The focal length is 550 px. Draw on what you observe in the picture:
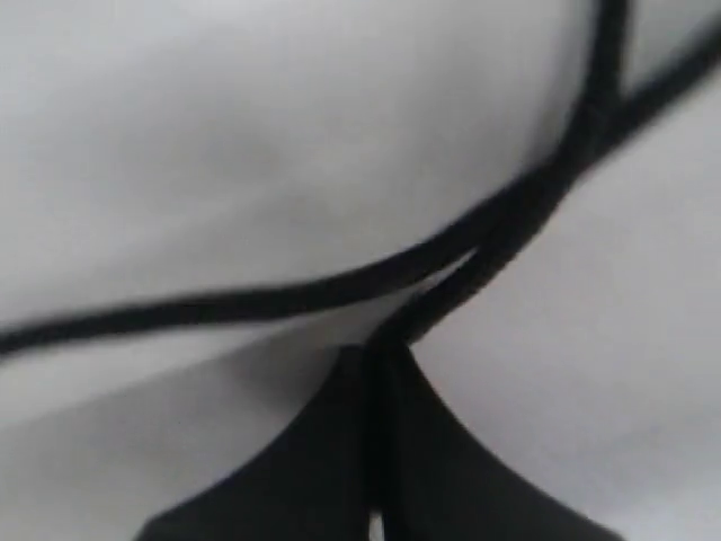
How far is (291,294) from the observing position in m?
0.113

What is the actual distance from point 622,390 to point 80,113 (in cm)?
12.6

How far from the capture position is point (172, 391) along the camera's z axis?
11.8cm

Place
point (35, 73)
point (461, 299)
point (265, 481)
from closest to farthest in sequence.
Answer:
point (265, 481) < point (35, 73) < point (461, 299)

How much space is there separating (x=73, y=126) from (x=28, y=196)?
0.016m

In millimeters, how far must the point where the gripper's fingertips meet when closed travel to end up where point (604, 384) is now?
54

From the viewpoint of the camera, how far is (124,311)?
0.366ft

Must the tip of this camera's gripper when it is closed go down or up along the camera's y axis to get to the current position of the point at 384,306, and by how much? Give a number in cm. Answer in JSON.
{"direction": "up", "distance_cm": 2.2}

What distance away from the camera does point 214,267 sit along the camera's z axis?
0.110 m

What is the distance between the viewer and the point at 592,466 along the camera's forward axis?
133 mm

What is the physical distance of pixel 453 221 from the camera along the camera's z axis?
0.363 feet

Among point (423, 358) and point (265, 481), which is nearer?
point (265, 481)

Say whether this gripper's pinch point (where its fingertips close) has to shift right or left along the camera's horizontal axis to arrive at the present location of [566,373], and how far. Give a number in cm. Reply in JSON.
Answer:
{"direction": "right", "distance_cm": 4.5}

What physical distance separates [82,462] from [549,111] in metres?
0.121

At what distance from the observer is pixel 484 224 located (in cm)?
11.1

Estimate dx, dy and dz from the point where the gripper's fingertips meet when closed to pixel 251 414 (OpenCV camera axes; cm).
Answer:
(-2.5, 0.3, 0.2)

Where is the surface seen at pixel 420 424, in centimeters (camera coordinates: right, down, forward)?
(0.9, 2.7, 8.4)

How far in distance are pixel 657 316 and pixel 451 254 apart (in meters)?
0.049

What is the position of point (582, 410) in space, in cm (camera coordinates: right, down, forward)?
(5.1, 3.7, 12.8)

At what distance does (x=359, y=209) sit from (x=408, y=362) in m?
0.031

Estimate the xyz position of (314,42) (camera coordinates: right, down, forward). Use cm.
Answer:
(-0.8, -3.6, 9.8)

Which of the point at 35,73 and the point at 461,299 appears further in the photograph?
the point at 461,299

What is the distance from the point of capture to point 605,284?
0.390ft

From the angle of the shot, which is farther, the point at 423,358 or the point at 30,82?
the point at 423,358

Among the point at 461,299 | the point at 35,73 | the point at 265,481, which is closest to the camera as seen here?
the point at 265,481

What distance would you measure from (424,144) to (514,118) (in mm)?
18

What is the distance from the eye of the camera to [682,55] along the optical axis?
0.104m
